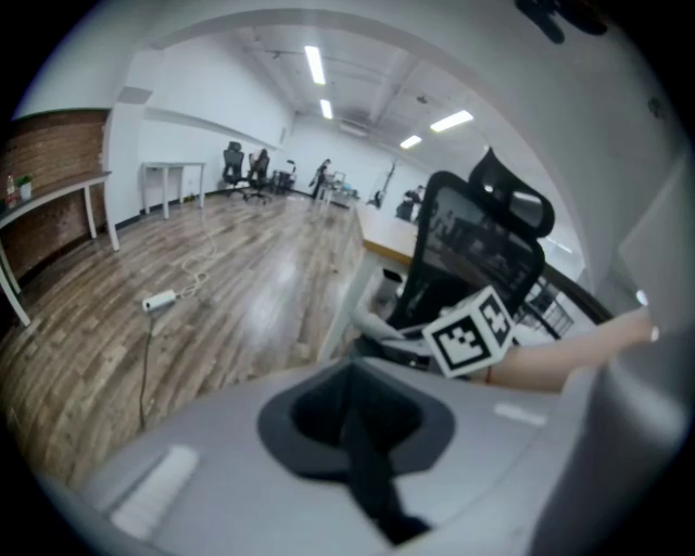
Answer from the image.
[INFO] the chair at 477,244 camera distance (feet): 1.2
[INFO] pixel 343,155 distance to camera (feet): 15.2
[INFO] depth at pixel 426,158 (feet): 14.4
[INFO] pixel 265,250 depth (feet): 5.4
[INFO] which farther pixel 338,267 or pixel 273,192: pixel 273,192
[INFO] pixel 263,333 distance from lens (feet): 2.9
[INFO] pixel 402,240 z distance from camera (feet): 1.9
